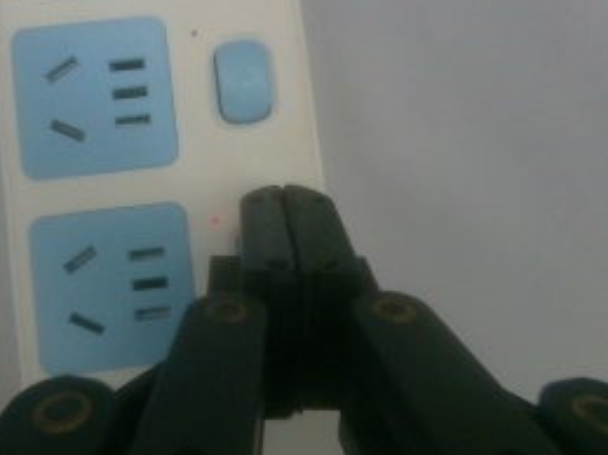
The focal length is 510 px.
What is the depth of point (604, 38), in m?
0.150
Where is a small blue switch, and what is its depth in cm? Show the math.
Pixel: (242, 62)
Edge pixels: (239, 40), (248, 122)
Size in the image = √((248 − 239)² + (122 − 40)²) = 82 px
Actual size ≈ 1.8 cm
Distance from the camera = focal length × actual size / size in the image = 510 × 1.8 / 82 = 11.2 cm
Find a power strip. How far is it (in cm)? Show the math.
Pixel: (156, 97)
Edge pixels: (3, 153), (313, 125)
Size in the image = √((313 − 3)² + (153 − 125)²) = 311 px
Actual size ≈ 6.9 cm
Distance from the camera = focal length × actual size / size in the image = 510 × 6.9 / 311 = 11.3 cm
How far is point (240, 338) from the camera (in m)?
0.066
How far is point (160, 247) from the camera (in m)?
0.111
